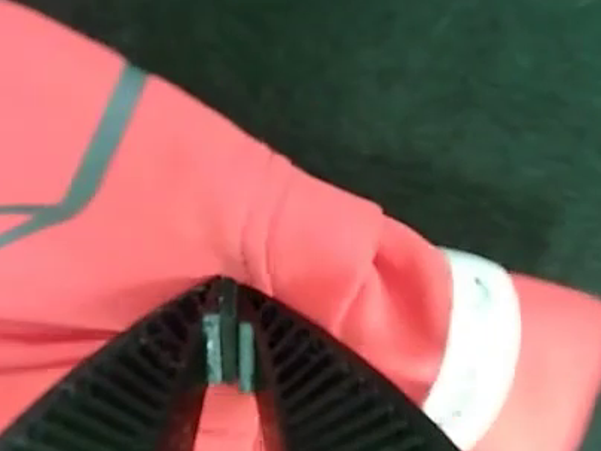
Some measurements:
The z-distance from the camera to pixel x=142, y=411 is 94 mm.
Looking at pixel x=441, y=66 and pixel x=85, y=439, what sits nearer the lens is pixel x=85, y=439.
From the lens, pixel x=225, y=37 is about 105 mm away.
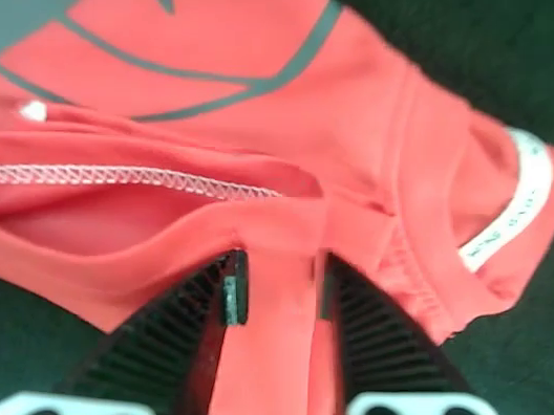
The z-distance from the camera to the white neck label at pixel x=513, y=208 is 132 mm.
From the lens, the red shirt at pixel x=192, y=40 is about 128 mm away.
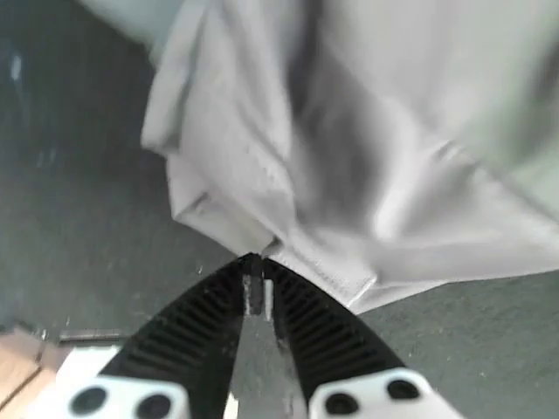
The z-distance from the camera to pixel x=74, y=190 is 160 mm.
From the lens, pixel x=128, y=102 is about 132 mm away.
